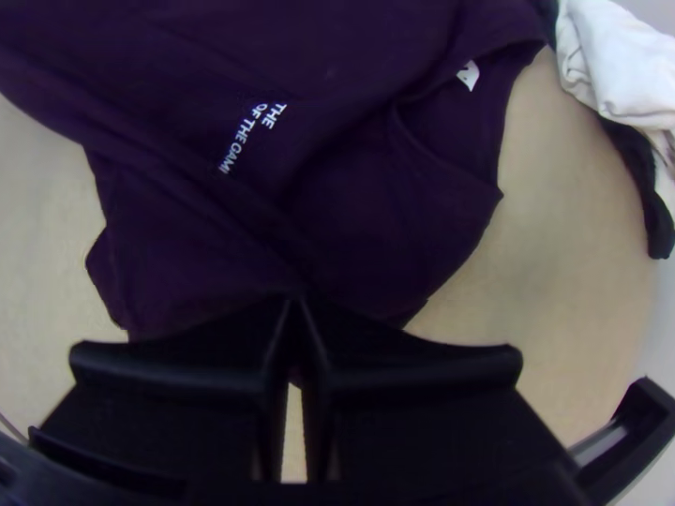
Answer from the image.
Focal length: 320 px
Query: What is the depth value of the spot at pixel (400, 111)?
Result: Close to 0.189 m.
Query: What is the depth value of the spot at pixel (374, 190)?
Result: Close to 0.183 m.
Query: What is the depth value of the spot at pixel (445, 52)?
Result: Close to 0.184 m.
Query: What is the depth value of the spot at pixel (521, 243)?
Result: Close to 0.222 m.
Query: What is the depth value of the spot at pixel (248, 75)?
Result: Close to 0.182 m.
